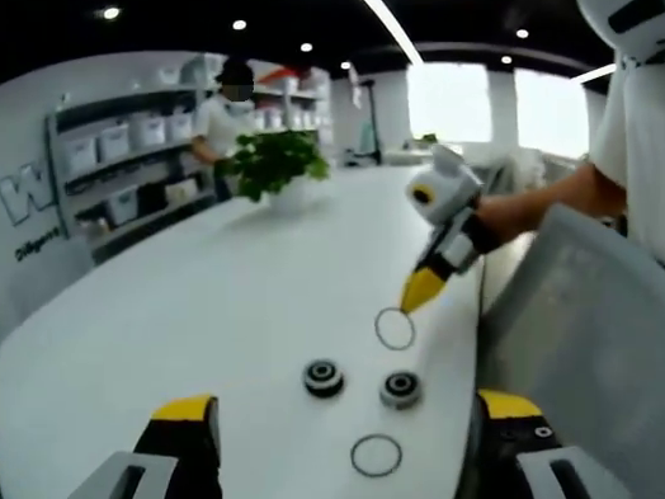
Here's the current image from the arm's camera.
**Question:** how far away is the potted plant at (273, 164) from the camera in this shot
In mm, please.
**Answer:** 778mm

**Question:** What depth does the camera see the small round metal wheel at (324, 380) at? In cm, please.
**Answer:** 25.9cm

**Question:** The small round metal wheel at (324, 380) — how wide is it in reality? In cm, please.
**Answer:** 4.1cm

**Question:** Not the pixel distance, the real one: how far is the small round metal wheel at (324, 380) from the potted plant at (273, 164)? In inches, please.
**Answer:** 27.9in

